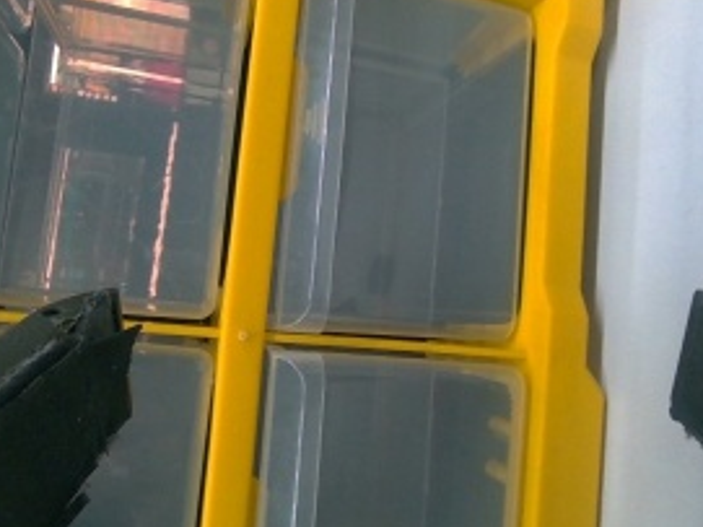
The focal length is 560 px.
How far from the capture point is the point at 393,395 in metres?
0.162

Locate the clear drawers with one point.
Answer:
(398, 183)

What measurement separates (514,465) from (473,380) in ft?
0.099

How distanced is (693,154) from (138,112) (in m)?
0.154

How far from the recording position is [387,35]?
175mm

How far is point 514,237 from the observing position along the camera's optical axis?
18.5 cm

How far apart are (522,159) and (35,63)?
0.485 ft

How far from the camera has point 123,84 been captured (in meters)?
0.153

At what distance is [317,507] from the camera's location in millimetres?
150

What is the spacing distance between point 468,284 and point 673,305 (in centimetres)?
5.8

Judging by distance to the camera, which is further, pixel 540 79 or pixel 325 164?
pixel 540 79

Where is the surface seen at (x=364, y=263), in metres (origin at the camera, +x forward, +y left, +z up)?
(0.167, -0.004, 0.000)

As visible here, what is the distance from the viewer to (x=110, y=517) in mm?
145

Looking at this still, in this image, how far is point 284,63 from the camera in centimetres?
15.7

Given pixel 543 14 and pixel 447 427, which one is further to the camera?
pixel 543 14

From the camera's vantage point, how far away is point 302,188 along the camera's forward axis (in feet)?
0.507

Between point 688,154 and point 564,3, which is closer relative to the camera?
point 688,154

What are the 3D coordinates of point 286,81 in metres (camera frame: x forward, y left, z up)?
(0.157, 0.018, 0.051)
